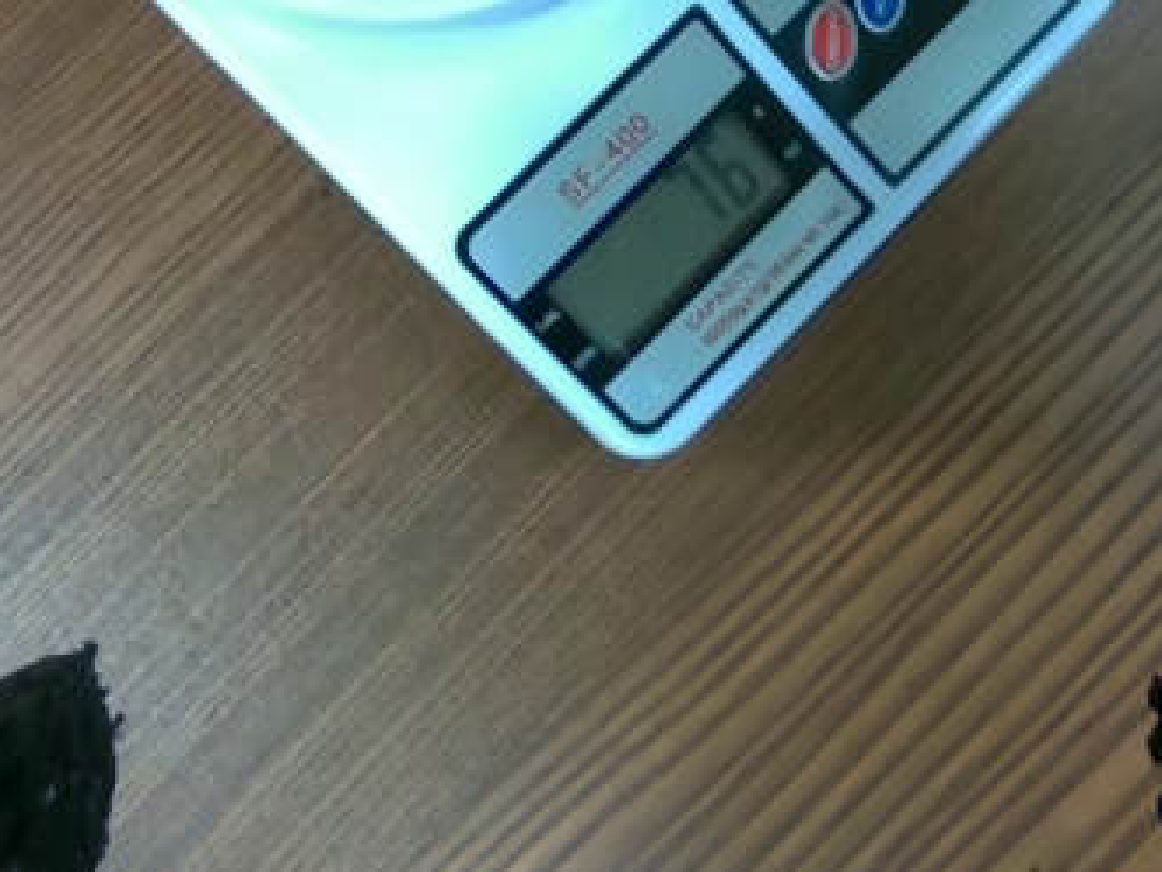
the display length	50 mm
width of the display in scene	20 mm
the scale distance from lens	221 mm
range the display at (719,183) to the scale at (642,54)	29 mm
